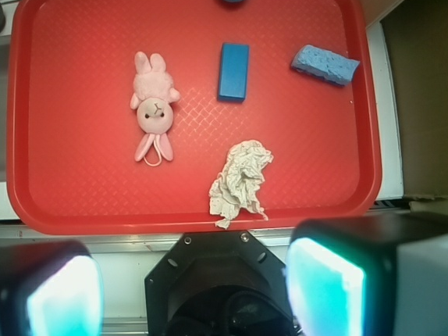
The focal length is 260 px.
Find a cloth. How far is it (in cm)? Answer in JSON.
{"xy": [242, 184], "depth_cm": 25.4}
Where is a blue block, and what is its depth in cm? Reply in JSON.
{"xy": [233, 72], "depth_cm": 27.2}
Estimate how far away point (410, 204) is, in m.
0.291
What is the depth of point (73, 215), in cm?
27.5
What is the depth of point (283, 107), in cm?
28.6
